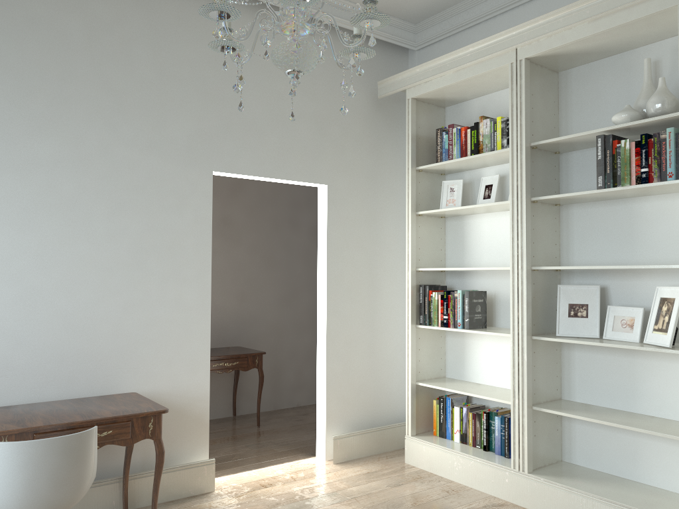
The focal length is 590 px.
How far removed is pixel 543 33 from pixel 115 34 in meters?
2.48

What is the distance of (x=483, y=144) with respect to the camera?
394 centimetres

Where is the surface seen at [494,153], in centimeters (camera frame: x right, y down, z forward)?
(98, -64, 371)

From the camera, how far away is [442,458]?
391 centimetres

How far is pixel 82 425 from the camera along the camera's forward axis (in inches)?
106

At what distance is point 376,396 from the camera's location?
454cm

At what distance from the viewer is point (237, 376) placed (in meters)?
5.56

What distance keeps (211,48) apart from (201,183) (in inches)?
71.1

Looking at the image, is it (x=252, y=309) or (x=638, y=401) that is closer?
(x=638, y=401)

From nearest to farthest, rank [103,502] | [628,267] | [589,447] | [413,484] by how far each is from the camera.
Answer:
[628,267] → [103,502] → [589,447] → [413,484]

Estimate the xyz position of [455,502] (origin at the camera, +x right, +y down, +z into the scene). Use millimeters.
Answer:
(683, 1463, 3473)

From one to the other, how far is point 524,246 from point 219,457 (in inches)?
104

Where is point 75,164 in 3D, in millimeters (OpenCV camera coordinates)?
(-1476, -507, 3294)

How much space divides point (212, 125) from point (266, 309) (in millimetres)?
2461

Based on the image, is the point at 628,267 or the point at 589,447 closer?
the point at 628,267

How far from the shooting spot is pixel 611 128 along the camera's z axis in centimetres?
310

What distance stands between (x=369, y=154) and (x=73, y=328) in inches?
96.8

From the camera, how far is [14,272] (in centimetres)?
310

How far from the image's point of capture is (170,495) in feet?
11.4

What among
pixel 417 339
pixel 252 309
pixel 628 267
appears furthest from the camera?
pixel 252 309

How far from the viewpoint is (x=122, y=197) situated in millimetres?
3440

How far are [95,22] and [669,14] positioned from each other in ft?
10.1

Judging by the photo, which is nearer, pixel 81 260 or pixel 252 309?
pixel 81 260
